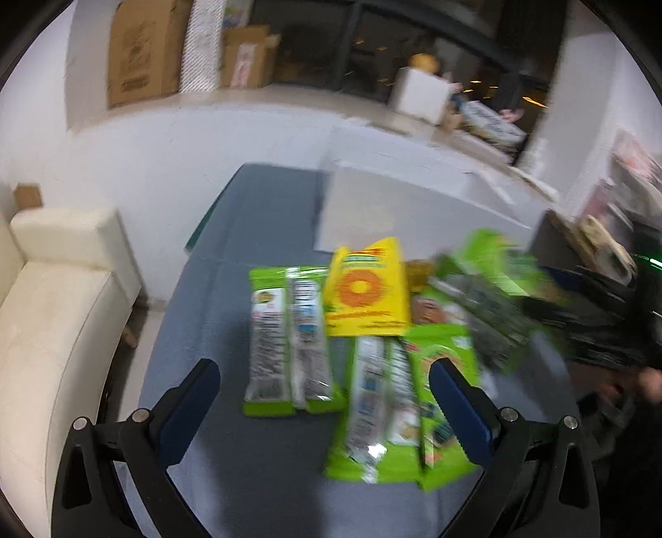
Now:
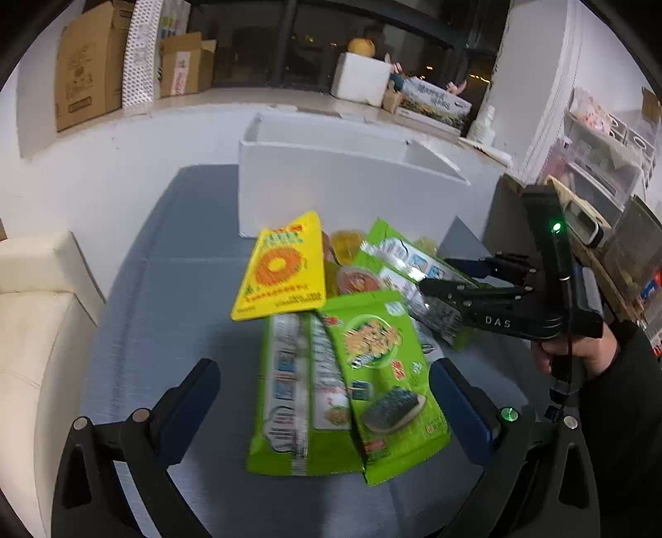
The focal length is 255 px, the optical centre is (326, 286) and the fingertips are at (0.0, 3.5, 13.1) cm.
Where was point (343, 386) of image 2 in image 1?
[415, 406]
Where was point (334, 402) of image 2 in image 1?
[407, 420]
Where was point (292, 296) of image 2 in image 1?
[375, 320]
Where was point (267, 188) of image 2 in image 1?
[354, 211]
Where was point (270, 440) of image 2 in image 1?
[349, 449]
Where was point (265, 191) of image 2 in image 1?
[351, 213]
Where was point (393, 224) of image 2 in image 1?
[459, 259]
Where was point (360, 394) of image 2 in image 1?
[429, 414]
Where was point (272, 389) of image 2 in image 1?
[356, 404]
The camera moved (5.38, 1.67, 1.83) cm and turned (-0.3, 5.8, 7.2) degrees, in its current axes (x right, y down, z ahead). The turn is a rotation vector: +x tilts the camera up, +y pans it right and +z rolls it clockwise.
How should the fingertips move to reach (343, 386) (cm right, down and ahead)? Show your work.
In image 1: (415, 406)
Lens distortion: too large to triangulate
Estimated depth ≈ 17.8 cm
Right of the camera ≈ 1.2 cm
Down from the camera ≈ 7.4 cm
Offset = (right, down, depth) - fingertips = (1.2, 7.4, 17.8) - (0.0, 3.5, 13.1) = (1.2, 3.9, 4.7) cm
Is that point where the fingertips would close? no
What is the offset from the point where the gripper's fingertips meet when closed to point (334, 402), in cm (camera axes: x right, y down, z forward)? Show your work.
In image 1: (407, 420)
Lens distortion: too large to triangulate
Estimated depth ≈ 16.9 cm
Right of the camera ≈ 0.6 cm
Down from the camera ≈ 8.3 cm
Offset = (right, down, depth) - fingertips = (0.6, 8.3, 16.9) - (0.0, 3.5, 13.1) = (0.6, 4.8, 3.8) cm
Is that point where the fingertips would close? no
